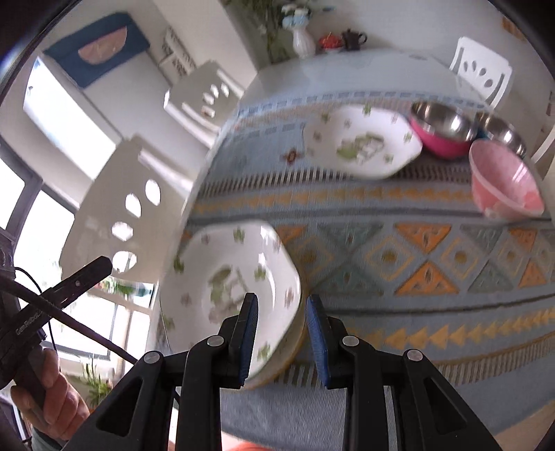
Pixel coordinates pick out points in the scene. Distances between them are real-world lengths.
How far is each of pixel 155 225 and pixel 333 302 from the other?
41.1 centimetres

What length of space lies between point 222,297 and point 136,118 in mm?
1037

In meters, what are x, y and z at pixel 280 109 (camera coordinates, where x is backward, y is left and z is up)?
(-0.453, -0.001, 0.340)

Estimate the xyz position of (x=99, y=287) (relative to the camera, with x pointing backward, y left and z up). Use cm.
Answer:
(-30.3, 35.3, -8.0)

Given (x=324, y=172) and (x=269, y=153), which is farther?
(x=269, y=153)

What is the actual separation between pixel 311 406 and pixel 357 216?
0.783ft

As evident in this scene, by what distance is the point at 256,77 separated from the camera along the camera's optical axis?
655 millimetres

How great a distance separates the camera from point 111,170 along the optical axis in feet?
1.08

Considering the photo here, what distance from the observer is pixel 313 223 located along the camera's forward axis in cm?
28.3

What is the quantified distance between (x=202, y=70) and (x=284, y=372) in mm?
861

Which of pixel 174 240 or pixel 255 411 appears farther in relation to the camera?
pixel 174 240

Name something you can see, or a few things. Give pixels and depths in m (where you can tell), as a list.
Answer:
- translucent pink bowl (503, 180)
- pink steel-lined bowl (444, 132)
- table (281, 71): 0.612 m
- yellow-rimmed plate (290, 356): 0.193 m

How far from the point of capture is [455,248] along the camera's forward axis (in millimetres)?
201

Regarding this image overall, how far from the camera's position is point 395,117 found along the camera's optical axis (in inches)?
11.04

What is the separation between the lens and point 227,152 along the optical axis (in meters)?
0.43

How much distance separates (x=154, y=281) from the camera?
41.4 cm

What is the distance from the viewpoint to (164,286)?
0.863ft

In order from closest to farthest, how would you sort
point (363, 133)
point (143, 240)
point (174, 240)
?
point (363, 133)
point (174, 240)
point (143, 240)
